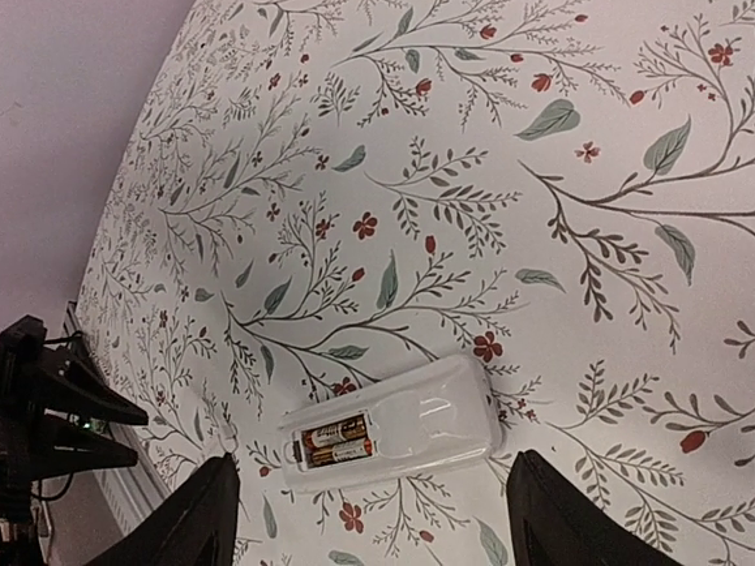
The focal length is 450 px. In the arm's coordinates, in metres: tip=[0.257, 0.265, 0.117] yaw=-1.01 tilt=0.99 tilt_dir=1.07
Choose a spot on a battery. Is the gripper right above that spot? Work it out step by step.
Battery: at (347, 429)
Where the gripper would land: (519, 444)
Error right in the image: about -0.082 m
Error up in the image: about 0.010 m
Image right, in the arm's axes = (cos(yaw), sin(yaw)) = (cos(-1.01), sin(-1.01)) = (0.532, -0.847)
Image up, in the arm's axes = (-sin(yaw), cos(yaw)) = (0.847, 0.532)
Move = error right * image right + error up * image up = -0.082 * (0.532, -0.847) + 0.010 * (0.847, 0.532) = (-0.035, 0.075) m
Target = tip + move = (0.257, 0.265) + (-0.035, 0.075) = (0.222, 0.340) m
Distance to move = sqrt((-0.035)^2 + 0.075^2) = 0.083 m
Lined up (within 0.02 m)? 0.083 >= 0.02, so no
